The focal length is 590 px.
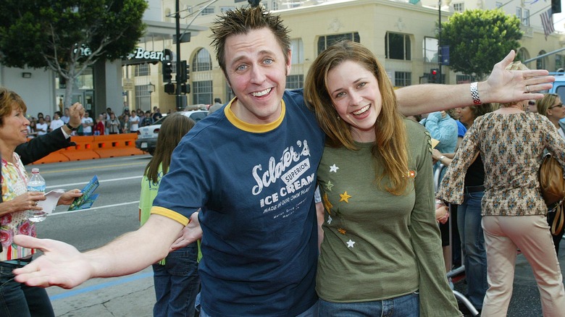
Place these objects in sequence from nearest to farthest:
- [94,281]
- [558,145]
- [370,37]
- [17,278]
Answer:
[17,278] < [558,145] < [94,281] < [370,37]

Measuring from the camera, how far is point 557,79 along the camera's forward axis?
934 centimetres

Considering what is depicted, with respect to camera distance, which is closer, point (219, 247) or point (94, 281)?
point (219, 247)

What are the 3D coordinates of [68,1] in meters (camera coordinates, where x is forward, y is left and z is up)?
(23.95, 8.65, 6.37)

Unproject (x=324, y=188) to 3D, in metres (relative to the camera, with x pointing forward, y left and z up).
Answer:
(2.60, -0.18, -0.13)

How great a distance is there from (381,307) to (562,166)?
2557 millimetres

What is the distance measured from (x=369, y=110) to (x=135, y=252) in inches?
47.0

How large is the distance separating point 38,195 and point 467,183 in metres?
3.51

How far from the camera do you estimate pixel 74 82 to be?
2877 cm

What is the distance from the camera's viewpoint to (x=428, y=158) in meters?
2.67

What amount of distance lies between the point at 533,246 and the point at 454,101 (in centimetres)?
205

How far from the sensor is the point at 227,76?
101 inches

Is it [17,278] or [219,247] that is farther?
[219,247]

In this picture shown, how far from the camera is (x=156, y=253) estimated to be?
2074mm

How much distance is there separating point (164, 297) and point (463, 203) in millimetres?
2719

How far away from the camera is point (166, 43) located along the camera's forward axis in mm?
60844

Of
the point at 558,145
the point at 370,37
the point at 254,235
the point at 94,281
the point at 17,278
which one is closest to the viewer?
the point at 17,278

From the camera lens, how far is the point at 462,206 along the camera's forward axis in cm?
538

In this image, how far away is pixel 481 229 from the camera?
520 cm

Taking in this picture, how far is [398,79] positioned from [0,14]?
3922 centimetres

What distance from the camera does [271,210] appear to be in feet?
7.90

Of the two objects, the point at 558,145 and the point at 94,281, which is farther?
the point at 94,281

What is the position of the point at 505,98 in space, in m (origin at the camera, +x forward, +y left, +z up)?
(2.80, -1.05, 0.29)
